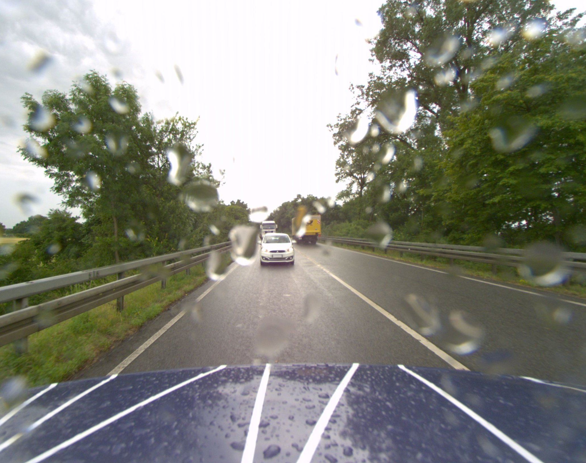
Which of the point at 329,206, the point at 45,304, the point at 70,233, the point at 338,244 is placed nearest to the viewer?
the point at 45,304

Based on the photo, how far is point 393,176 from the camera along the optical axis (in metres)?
23.2

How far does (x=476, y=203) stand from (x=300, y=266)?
9.21m

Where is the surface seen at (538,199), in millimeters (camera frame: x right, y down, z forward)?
(8654, -1111, 10056)

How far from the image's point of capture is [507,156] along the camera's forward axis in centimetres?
1138

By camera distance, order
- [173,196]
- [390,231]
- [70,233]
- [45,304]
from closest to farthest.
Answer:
[45,304] < [173,196] < [70,233] < [390,231]

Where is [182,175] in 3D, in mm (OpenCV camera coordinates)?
(-7971, -3965, 17828)

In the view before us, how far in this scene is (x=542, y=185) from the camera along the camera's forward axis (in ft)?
31.0

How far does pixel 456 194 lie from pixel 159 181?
577 inches

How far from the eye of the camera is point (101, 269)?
10746 millimetres

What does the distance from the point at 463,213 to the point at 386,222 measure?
8.66m

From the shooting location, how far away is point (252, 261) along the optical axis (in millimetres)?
14452

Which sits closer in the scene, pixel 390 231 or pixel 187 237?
pixel 187 237

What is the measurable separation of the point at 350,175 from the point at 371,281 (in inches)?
1775

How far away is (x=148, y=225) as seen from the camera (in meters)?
13.7

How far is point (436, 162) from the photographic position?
18.1 meters

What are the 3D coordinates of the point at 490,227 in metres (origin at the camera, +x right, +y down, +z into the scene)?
(9.01, -0.19, 12.80)

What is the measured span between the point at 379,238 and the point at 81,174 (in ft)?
62.8

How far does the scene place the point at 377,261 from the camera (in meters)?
13.9

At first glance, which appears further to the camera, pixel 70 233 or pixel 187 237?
pixel 70 233

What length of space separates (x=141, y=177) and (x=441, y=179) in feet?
57.0

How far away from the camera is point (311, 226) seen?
2750 centimetres

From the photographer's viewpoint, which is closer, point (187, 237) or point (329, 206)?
point (187, 237)
